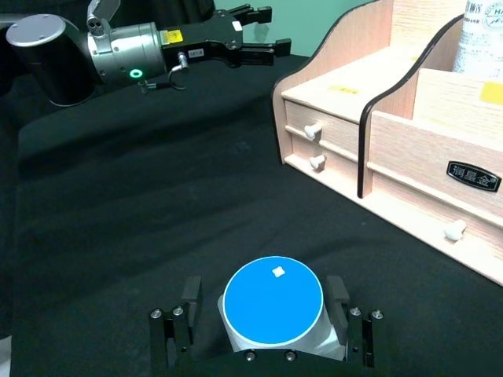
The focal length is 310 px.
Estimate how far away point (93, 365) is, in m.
0.21
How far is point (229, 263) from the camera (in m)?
0.26
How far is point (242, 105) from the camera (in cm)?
52.6
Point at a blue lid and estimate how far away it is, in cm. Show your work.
Position in the image: (273, 298)
Endpoints: (223, 300), (322, 300)
Apparent size = 322 − 223 = 99 px
Physical size ≈ 4.8 cm
Depth = focal length × physical size ÷ apparent size = 310 × 4.8 ÷ 99 = 15.0 cm
